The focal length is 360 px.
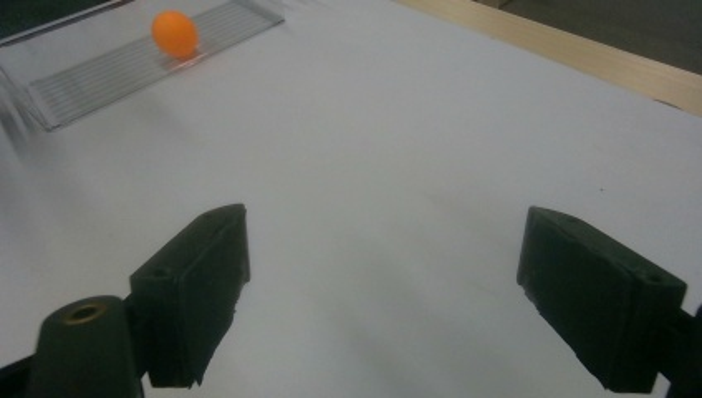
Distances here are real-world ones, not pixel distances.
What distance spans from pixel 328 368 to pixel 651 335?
0.143 meters

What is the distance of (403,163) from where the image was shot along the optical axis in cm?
25.7

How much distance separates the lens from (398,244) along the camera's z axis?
0.217 metres

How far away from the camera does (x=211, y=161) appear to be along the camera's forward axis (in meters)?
0.269

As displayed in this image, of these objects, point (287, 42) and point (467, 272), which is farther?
point (287, 42)

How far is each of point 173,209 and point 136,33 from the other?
0.267 metres

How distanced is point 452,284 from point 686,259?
0.132 meters

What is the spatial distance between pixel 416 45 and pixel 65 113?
32.6 cm

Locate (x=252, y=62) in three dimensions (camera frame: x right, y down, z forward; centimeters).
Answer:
(-9.5, -13.2, 34.8)

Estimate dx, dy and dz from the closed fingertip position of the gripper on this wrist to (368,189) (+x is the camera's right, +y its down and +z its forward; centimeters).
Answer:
(0.3, -1.3, 13.2)

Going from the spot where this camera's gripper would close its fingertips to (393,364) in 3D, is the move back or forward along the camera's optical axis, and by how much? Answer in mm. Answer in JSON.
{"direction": "forward", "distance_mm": 64}

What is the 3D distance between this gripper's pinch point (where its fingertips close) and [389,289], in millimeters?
99

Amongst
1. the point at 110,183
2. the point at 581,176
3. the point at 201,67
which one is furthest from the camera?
the point at 201,67

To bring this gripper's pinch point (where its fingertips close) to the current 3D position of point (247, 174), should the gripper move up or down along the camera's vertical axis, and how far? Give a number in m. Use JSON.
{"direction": "up", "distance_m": 0.024}

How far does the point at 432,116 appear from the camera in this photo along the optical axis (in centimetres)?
28.5

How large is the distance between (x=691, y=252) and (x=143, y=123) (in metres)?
0.391

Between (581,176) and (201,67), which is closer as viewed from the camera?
(581,176)

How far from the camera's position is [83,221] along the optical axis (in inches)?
9.48

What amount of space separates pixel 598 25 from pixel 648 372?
1.912 meters

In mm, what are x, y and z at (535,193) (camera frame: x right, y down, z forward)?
(121, -4, 235)

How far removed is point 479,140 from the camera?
0.267 metres

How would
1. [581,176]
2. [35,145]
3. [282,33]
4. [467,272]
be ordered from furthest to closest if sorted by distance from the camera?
[282,33]
[35,145]
[581,176]
[467,272]

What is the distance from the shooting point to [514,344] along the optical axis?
17.9 cm

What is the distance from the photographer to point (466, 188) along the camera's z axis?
0.241 metres

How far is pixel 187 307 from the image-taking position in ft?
0.172

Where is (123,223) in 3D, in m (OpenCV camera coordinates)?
(-0.151, 0.016, 0.238)

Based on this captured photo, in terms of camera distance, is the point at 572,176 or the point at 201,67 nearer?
the point at 572,176
